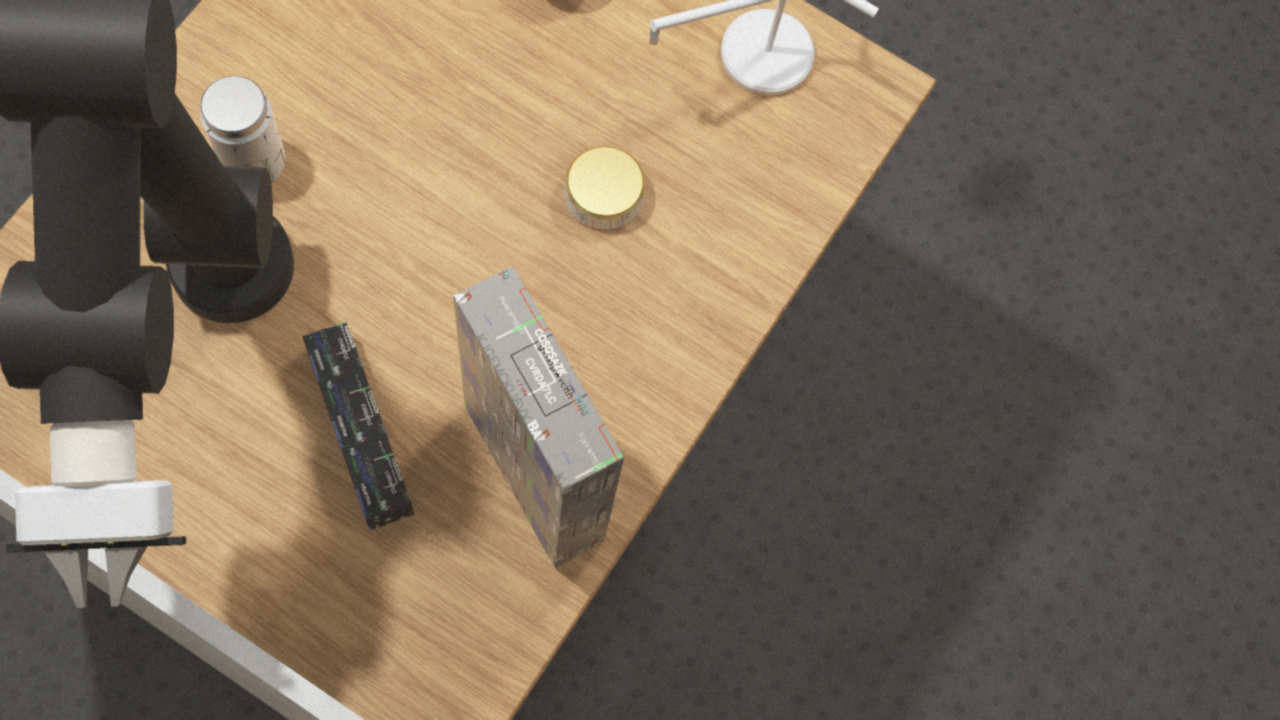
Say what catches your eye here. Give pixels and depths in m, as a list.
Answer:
- jar [242,125]: 1.587 m

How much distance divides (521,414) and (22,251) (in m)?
0.661

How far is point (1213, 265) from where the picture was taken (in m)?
2.751

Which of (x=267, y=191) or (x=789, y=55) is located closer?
(x=267, y=191)

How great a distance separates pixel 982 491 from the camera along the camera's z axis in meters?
2.594

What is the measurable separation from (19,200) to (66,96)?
1679mm

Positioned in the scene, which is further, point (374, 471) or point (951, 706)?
point (951, 706)

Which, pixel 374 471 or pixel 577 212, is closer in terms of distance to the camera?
pixel 374 471

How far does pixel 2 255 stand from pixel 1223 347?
193.2 centimetres

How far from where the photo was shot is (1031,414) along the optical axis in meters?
2.642

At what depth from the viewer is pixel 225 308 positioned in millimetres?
1626

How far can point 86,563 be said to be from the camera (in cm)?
120.7

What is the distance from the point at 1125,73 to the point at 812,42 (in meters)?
1.260

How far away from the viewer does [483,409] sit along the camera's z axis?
1.519 meters

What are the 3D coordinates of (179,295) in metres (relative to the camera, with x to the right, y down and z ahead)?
(-0.464, -0.065, 1.635)

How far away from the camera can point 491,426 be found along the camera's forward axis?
152.5 centimetres

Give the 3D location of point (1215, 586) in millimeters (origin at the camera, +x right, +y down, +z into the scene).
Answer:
(912, 359, 2571)

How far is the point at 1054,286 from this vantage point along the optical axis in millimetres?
2717
